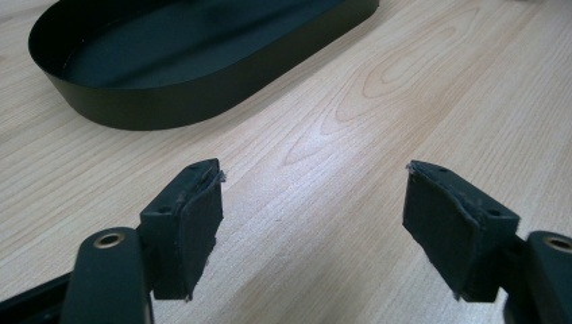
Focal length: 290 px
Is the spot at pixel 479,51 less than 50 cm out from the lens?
Yes.
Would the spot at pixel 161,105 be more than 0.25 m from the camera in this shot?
No.
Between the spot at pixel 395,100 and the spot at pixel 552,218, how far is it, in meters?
0.100 m.
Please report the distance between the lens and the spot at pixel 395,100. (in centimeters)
18.8 cm.
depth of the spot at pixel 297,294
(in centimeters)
11.7 cm.
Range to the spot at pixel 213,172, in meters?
0.092 m.
